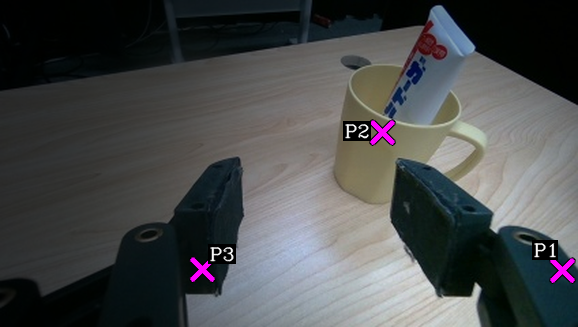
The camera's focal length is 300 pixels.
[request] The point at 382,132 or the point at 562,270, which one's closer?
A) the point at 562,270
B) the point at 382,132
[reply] A) the point at 562,270
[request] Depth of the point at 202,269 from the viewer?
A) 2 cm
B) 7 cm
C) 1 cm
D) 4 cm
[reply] B) 7 cm
